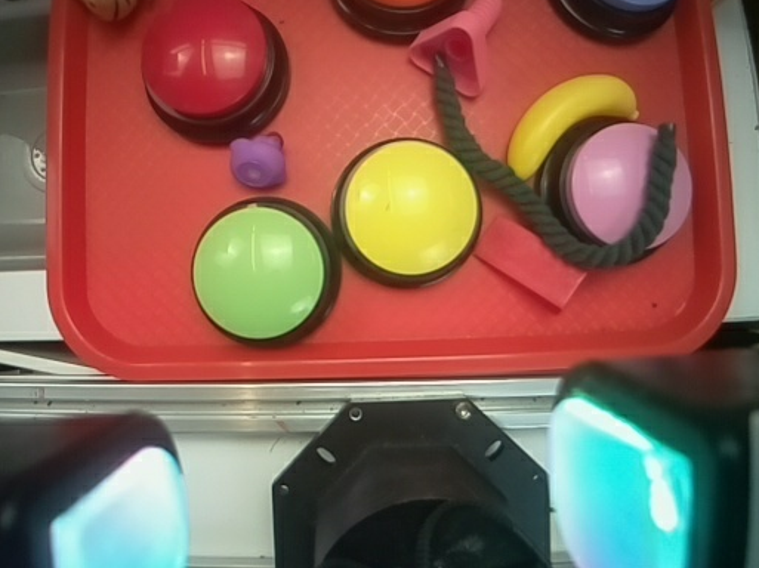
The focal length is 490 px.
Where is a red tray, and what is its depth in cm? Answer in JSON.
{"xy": [110, 305], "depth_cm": 28.8}
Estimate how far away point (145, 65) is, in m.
0.261
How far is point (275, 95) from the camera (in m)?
0.280
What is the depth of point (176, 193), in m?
0.290
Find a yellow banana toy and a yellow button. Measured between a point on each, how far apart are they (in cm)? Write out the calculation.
Yellow banana toy: at (568, 113), depth ≈ 26.9 cm
Yellow button: at (407, 209), depth ≈ 25.7 cm
Offset in the image plane ≈ 10.7 cm
Depth offset = 26.9 - 25.7 = 1.2 cm
Distance = √(offset in the image plane² + depth offset²) = √(10.7² + 1.2²) = 10.8 cm
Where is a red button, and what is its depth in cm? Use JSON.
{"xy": [212, 62], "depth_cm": 25.4}
